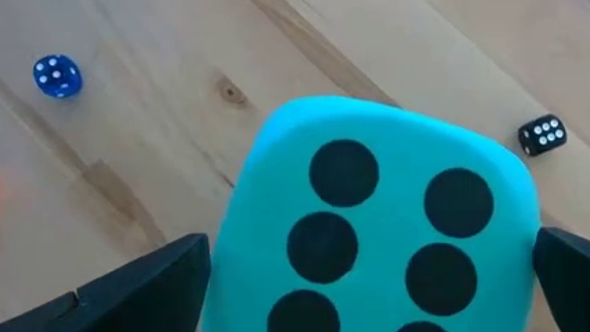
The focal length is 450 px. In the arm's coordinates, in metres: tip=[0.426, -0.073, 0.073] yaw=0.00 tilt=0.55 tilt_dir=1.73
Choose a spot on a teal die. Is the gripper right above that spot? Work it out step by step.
Teal die: pixel (371, 266)
Going straight down, the gripper lands at: (384, 257)
Error right in the image ≈ -0.003 m
Error up in the image ≈ -0.002 m
Image right, in the arm's axes = (cos(yaw), sin(yaw)) = (cos(0.00), sin(0.00)) = (1.000, 0.000)
Image up, in the arm's axes = (-sin(yaw), cos(yaw)) = (0.000, 1.000)
Move = error right × image right + error up × image up = -0.003 × (1.000, 0.000) + (-0.002) × (0.000, 1.000) = (-0.003, -0.002) m
Goal = tip + move = (0.426, -0.073) + (-0.003, -0.002) = (0.423, -0.075) m
Length of the move = √((-0.003)² + (-0.002)²) = 0.004 m
Lined up (within 0.02 m)? 0.004 < 0.02, so yes
